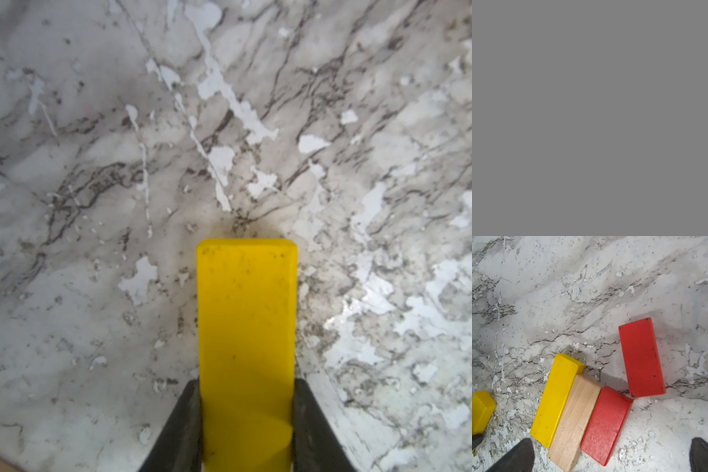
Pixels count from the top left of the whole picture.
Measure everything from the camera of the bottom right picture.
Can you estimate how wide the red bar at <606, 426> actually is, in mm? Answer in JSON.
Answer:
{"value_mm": 31}
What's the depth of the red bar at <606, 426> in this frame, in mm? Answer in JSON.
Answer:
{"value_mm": 149}
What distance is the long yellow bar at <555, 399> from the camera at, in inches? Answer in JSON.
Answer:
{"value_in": 6.6}
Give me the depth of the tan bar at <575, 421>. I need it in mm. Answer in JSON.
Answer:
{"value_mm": 160}
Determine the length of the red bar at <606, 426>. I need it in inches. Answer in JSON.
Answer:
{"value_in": 2.5}
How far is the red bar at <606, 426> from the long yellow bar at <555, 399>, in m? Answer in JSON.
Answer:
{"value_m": 0.060}
